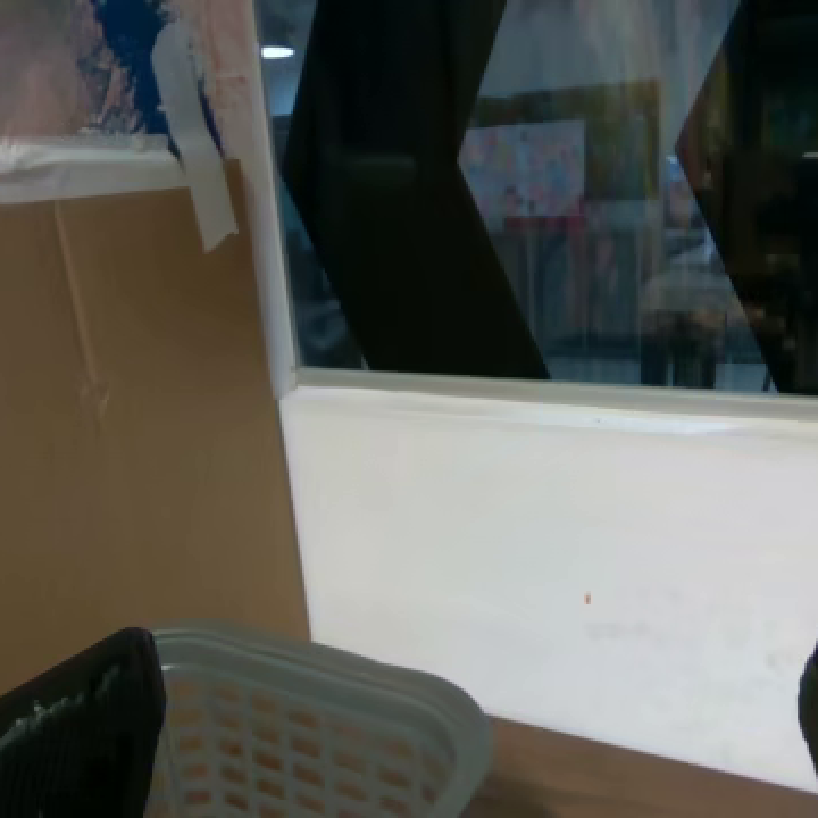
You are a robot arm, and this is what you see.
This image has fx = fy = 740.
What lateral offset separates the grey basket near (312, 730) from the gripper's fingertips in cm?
left: 10.8 cm

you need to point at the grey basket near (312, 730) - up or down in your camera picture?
down

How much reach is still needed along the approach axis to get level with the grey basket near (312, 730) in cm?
27.2 cm

